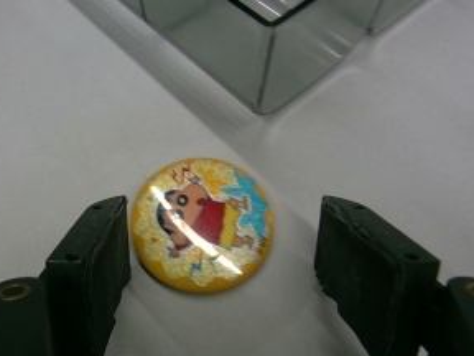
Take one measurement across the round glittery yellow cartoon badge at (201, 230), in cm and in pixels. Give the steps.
True size ≈ 4.2 cm
Edge pixels: (201, 159), (201, 292)
Size in pixels = 292 - 159 = 133 px
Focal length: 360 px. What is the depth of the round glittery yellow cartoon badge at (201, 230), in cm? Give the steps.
Depth = focal length × true size / size in pixels = 360 × 4.2 / 133 = 11.4 cm
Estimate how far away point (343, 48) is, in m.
0.131
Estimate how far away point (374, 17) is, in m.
0.130
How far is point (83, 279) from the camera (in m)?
0.062
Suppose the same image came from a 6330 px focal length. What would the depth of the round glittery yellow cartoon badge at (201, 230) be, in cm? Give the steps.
Depth = focal length × true size / size in pixels = 6330 × 4.2 / 133 = 199.9 cm
